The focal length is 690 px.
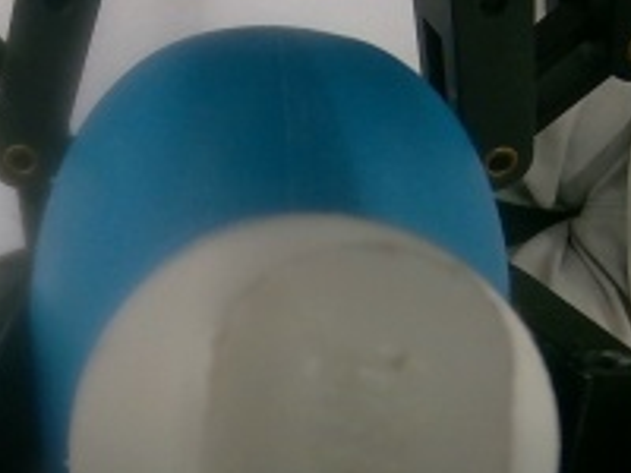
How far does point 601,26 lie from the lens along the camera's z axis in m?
0.08

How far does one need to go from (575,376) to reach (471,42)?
0.05 meters

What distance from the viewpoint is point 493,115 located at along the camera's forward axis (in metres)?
0.08

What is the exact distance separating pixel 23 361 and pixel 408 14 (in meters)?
0.24

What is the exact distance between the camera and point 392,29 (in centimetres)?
29.5

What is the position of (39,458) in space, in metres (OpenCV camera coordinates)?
(-0.042, 0.035, 0.099)

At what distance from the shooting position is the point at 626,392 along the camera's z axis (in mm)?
100

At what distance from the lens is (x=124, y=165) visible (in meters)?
0.06

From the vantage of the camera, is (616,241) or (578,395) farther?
(616,241)

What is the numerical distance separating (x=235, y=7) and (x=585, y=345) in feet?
0.72

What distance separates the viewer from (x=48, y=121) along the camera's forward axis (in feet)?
0.24

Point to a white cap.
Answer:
(313,427)

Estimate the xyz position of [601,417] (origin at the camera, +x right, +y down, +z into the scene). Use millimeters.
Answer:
(38, 25, 100)

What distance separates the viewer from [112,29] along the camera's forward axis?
276 millimetres

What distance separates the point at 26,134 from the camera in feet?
0.24

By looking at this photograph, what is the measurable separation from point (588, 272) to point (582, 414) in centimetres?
40.7
